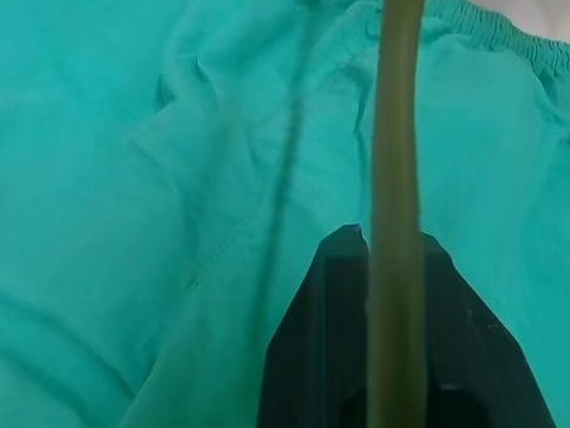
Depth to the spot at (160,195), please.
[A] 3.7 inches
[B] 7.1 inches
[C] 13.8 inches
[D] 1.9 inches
[B]
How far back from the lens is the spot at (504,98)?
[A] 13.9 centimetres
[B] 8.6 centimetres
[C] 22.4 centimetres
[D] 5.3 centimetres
[C]
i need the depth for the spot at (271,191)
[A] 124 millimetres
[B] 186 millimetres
[B]
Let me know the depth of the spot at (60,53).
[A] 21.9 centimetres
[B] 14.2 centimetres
[A]
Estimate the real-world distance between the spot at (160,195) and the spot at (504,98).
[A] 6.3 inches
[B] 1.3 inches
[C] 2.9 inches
[A]
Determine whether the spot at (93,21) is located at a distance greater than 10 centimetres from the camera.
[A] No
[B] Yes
[B]
